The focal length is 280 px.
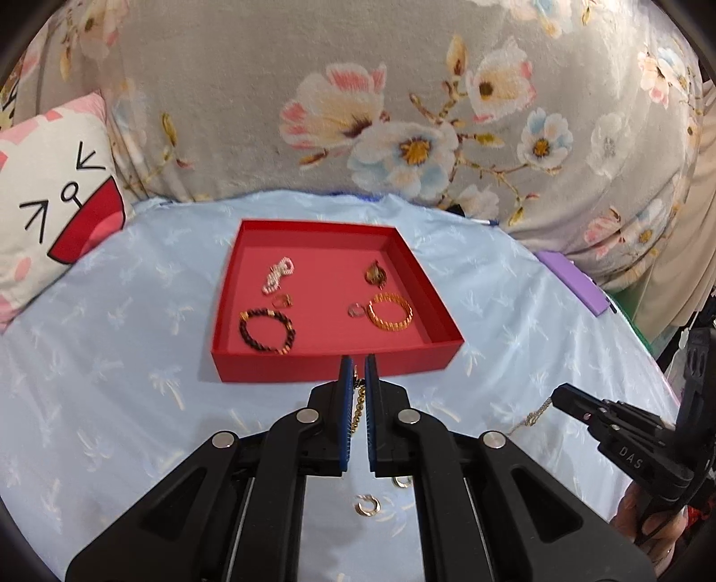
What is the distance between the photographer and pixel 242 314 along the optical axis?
0.288 m

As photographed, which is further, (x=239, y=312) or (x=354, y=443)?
(x=239, y=312)

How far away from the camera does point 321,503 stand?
162 mm

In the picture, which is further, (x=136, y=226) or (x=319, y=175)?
(x=319, y=175)

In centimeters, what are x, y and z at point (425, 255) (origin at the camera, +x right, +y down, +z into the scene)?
(11.7, -6.0, 46.7)

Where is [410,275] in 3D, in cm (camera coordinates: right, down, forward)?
(7.3, -2.2, 38.0)

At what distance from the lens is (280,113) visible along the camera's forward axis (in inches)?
15.40

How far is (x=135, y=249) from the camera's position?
0.322 meters

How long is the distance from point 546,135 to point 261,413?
71.4 centimetres

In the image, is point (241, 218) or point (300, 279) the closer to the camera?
point (300, 279)

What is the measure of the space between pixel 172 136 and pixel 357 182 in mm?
387

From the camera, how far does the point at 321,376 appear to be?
0.244 metres

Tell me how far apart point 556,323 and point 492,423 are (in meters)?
0.288

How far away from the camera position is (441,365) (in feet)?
0.926

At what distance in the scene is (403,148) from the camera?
0.475 meters

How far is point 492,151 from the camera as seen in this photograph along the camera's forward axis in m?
0.483

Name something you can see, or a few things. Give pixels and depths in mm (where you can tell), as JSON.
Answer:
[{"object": "gold bangle", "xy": [390, 311]}, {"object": "cat-face pillow", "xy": [49, 197]}, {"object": "purple box", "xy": [571, 280], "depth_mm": 557}, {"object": "red tray", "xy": [331, 370]}, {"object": "dark bead bracelet", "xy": [267, 331]}, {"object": "floral cushion", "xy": [403, 112], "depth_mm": 416}]

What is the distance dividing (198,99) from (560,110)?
2.367 feet
